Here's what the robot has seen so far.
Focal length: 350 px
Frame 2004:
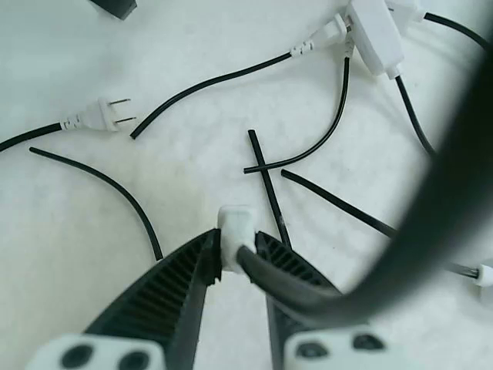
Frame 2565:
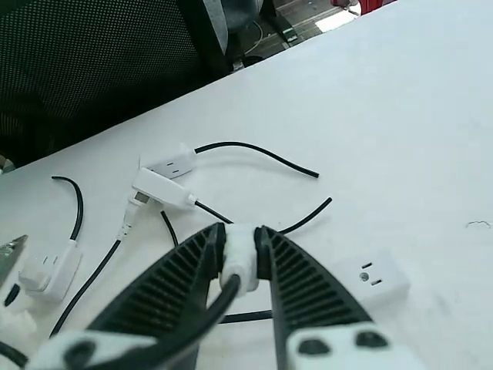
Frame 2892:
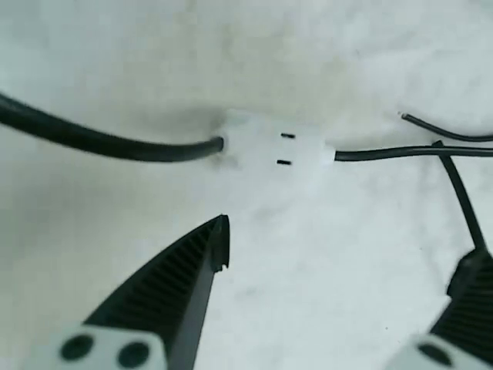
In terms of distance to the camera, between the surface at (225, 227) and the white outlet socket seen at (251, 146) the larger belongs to the white outlet socket seen at (251, 146).
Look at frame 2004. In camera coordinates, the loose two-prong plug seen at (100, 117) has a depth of 23.8 cm.
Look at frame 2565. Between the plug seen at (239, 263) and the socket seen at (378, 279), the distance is 14.1 cm.
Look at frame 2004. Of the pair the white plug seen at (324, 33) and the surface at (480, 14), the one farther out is the surface at (480, 14).
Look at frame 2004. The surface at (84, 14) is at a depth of 27.4 cm.
